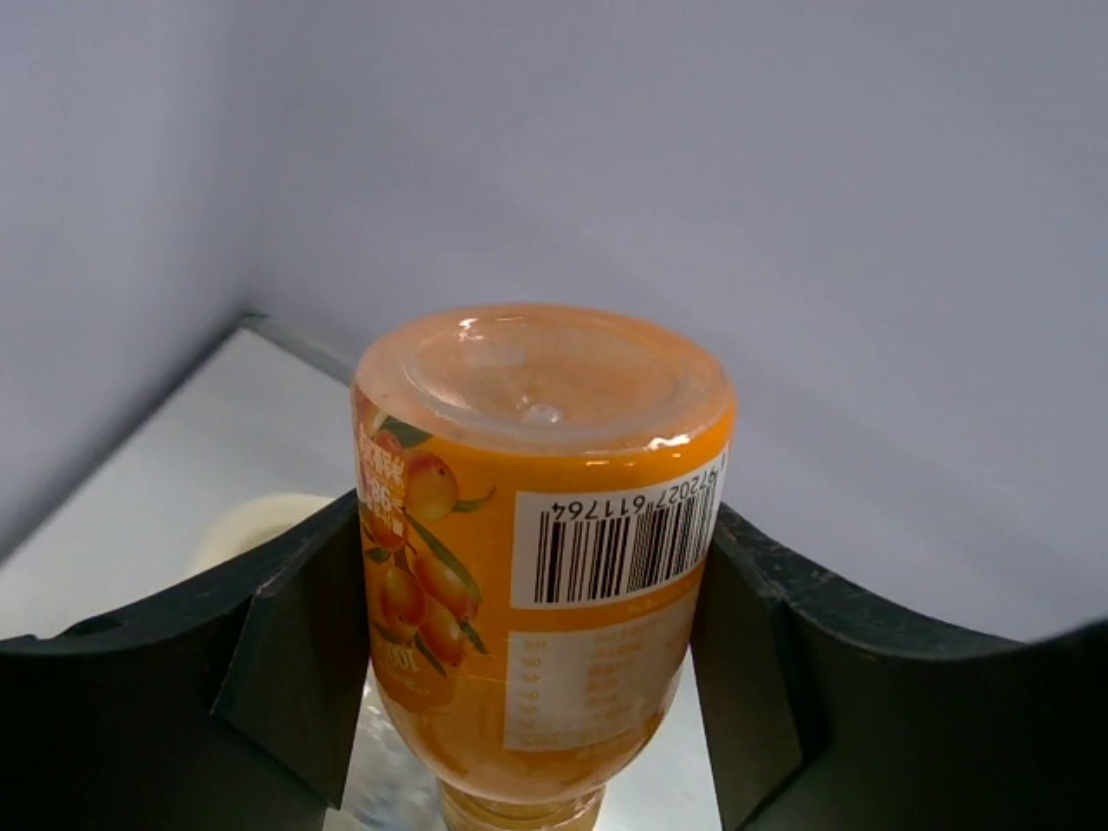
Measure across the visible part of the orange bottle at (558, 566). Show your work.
True span: about 5.3 cm
Endpoints: (367, 569), (702, 564)
Span in the image = sqrt((702 - 367)^2 + (569 - 564)^2) = 335 px
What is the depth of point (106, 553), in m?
0.549
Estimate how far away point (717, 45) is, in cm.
46.9
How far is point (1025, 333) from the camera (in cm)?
54.8
